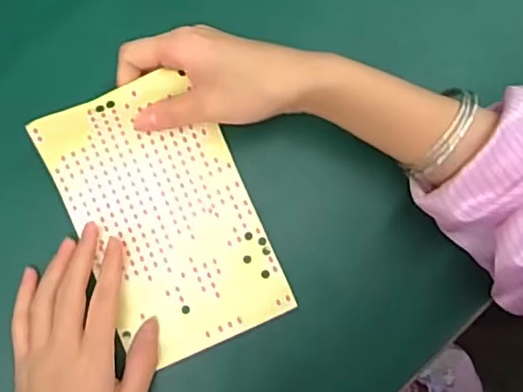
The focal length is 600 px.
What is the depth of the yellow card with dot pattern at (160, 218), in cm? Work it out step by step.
Endpoints: (108, 91), (221, 342)
Physical span ≈ 17.8 cm
Apparent span = √((221 − 108)² + (342 − 91)²) = 275 px
Depth = focal length × physical span / apparent span = 600 × 17.8 / 275 = 38.8 cm
